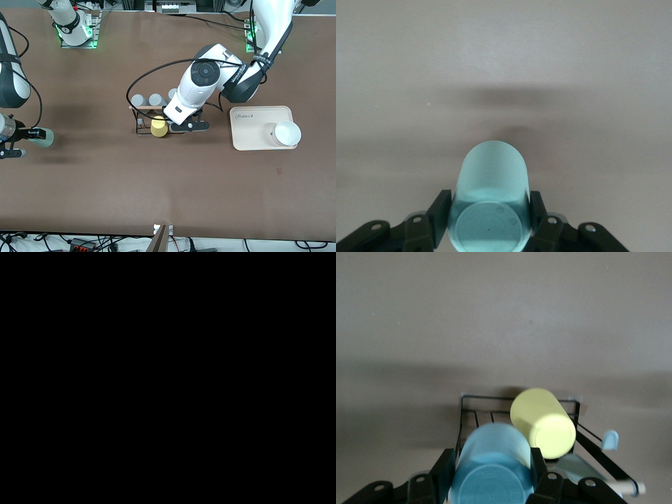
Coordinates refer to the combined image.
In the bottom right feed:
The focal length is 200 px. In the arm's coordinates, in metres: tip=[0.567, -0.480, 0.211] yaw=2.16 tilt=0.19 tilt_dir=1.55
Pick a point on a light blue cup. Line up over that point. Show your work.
Light blue cup: at (492, 464)
Going straight down, the gripper lands at: (492, 457)
Offset right in the picture ≈ -0.003 m
Offset up in the picture ≈ 0.019 m, after correcting for the viewing angle (in raw pixels, the point is below the landing spot)
Picture right, in the arm's axes = (cos(yaw), sin(yaw)) = (cos(2.16), sin(2.16)) = (-0.556, 0.831)
Picture up, in the arm's axes = (-sin(yaw), cos(yaw)) = (-0.831, -0.556)
Move = offset right × picture right + offset up × picture up = -0.003 × (-0.556, 0.831) + 0.019 × (-0.831, -0.556) = (-0.014, -0.013) m
New position = tip + move = (0.567, -0.480) + (-0.014, -0.013) = (0.553, -0.493) m
Distance to move = √((-0.014)² + (-0.013)²) = 0.019 m
Already lined up (within 0.02 m)? 0.019 < 0.02, so yes
